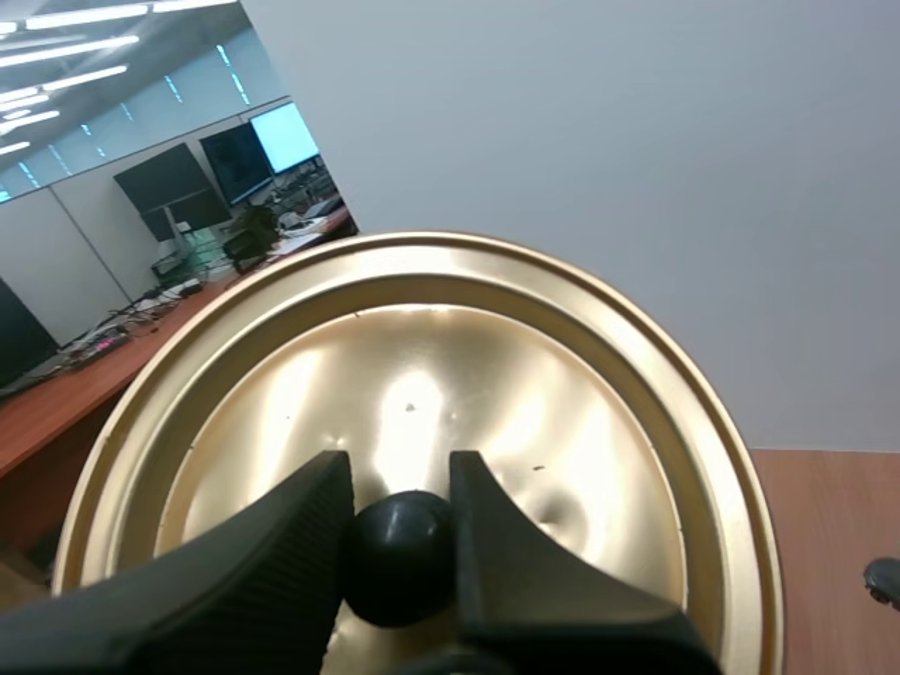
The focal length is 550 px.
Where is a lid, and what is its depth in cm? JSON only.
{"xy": [398, 350], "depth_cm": 15.2}
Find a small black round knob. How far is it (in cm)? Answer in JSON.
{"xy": [398, 540], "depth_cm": 11.3}
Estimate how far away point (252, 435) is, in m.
0.147
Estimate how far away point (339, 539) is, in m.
0.117
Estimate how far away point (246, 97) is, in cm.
366.8
